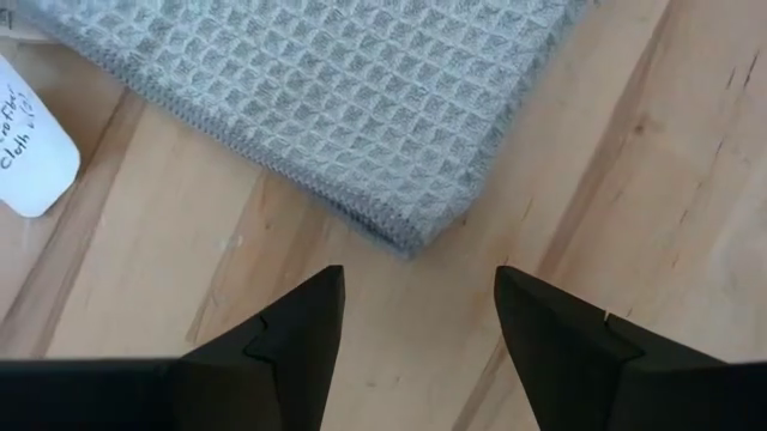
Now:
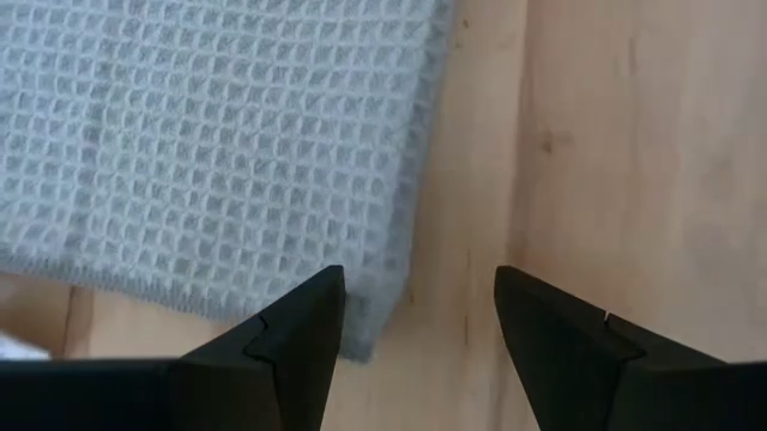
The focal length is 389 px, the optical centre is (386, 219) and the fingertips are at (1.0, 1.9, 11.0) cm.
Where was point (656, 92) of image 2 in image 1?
[755, 112]
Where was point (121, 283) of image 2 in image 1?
[182, 105]
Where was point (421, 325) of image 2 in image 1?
[463, 254]
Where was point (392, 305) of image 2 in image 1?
[454, 217]
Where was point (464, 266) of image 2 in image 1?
[521, 216]
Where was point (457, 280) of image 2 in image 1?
[509, 227]
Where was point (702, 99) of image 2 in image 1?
out of view
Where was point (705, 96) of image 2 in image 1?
out of view
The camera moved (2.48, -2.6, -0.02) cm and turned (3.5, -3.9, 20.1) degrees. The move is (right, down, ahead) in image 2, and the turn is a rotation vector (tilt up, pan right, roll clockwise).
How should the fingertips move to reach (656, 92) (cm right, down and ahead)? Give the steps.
In image 1: (755, 112)
Lens distortion: small
Corrected for the turn = (755, 112) rotated by (-3.5, 3.9, -20.1) degrees = (738, 2)
Disparity in y = 2 − 92 = -90 px
Pixels from centre = 2 − 219 = -217 px
Depth = (focal length × move down − pixels from centre × move ahead) ÷ disparity = (389 × (-2.6) − (-217) × (-0.02)) ÷ (-90) = (-1011.4 − 4.34) ÷ (-90) = -1015.74 ÷ (-90) = 11.3 cm
Right of the camera = (x − centre x) × depth ÷ focal length = (656 − 386) × 11.3 ÷ 389 = 7.8 cm
Down from the camera = (y − centre y) × depth ÷ focal length = (92 − 219) × 11.3 ÷ 389 = -3.7 cm
From the fingertips = (right, down, depth) − fingertips = (7.8, -3.7, 11.3) − (1.0, 1.9, 11.0) = (6.8, -5.6, 0.3) cm
Would closing now pinch that exact spot? no
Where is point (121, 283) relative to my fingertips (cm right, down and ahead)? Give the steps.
In image 1: (182, 105)
Lens distortion: small
Corrected for the turn = (182, 105) rotated by (-3.5, 3.9, -20.1) degrees = (195, 202)
Disparity in y = 202 − 283 = -81 px
Pixels from centre = 202 − 219 = -17 px
Depth = (focal length × move down − pixels from centre × move ahead) ÷ disparity = (389 × (-2.6) − (-17) × (-0.02)) ÷ (-81) = (-1011.4 − 0.34) ÷ (-81) = -1011.74 ÷ (-81) = 12.5 cm
Right of the camera = (x − centre x) × depth ÷ focal length = (121 − 386) × 12.5 ÷ 389 = -8.5 cm
Down from the camera = (y − centre y) × depth ÷ focal length = (283 − 219) × 12.5 ÷ 389 = 2.1 cm
From the fingertips = (right, down, depth) − fingertips = (-8.5, 2.1, 12.5) − (1.0, 1.9, 11.0) = (-9.5, 0.2, 1.5) cm
Would closing now pinch that exact spot? no
